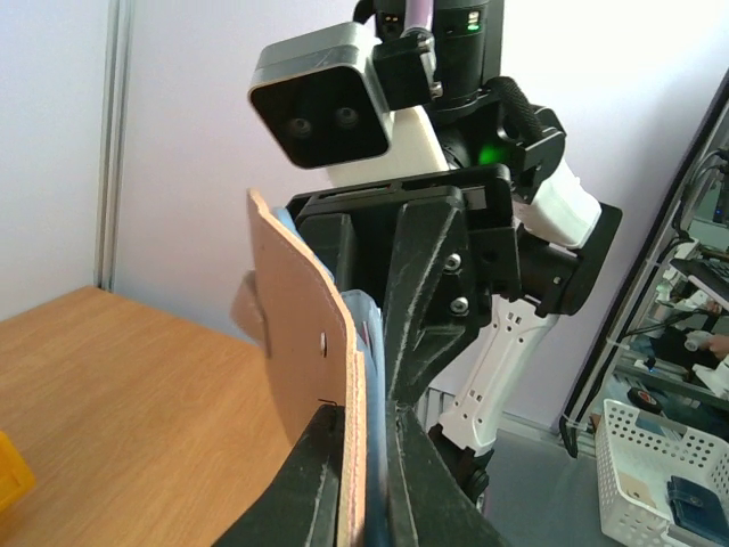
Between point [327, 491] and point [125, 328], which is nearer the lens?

Point [327, 491] is nearer the lens.

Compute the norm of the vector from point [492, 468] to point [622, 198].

They're about 49.1 centimetres apart.

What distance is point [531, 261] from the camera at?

Approximately 48.4 centimetres.

